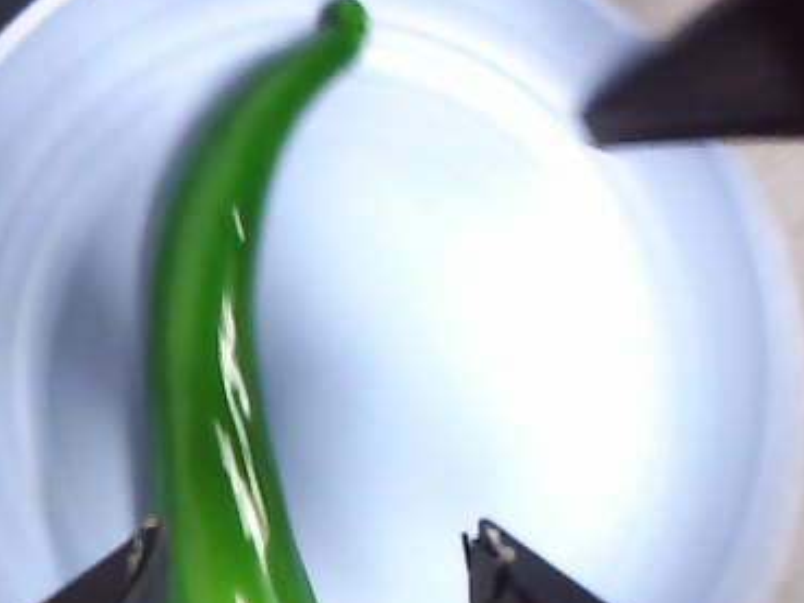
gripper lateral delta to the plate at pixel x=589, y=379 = 7.8 centimeters right
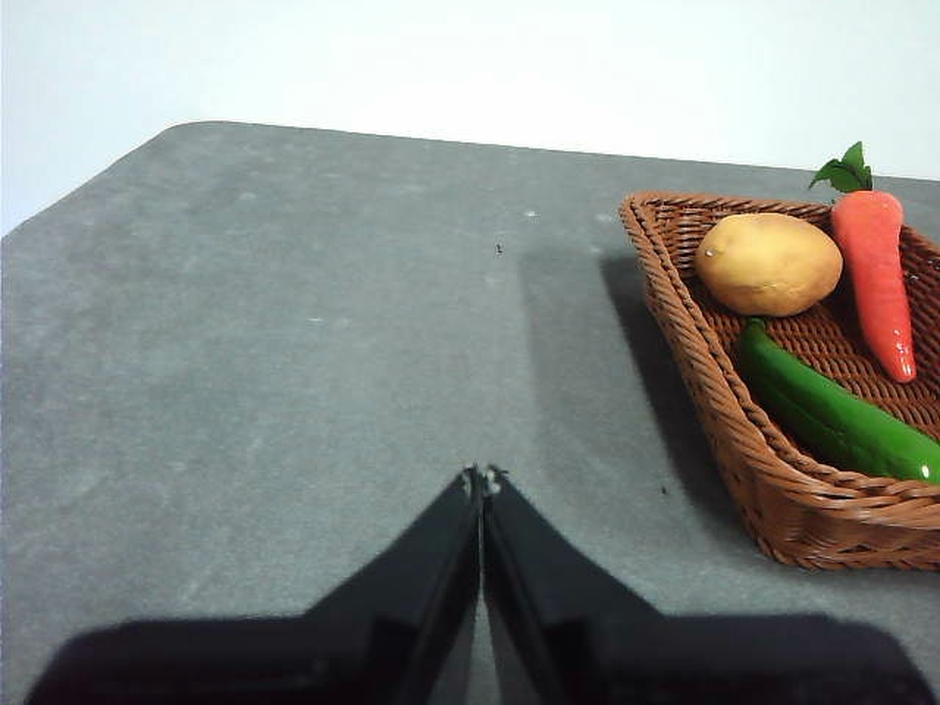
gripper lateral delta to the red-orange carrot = 22.7 centimeters right
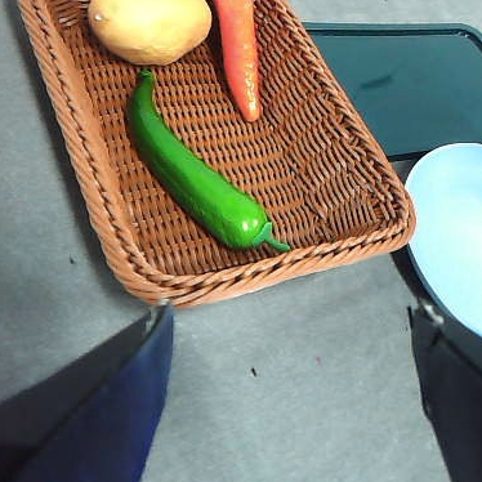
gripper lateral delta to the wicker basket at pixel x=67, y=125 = 12.1 centimeters left
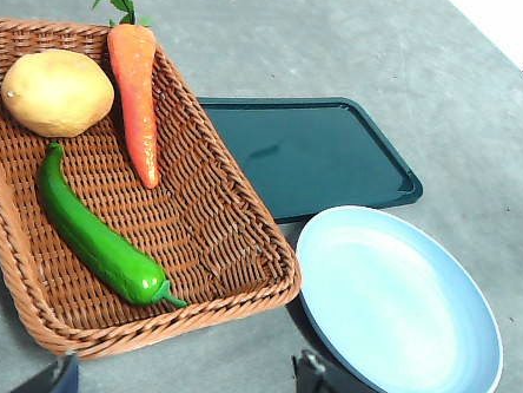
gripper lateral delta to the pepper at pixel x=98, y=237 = 6.1 centimeters left
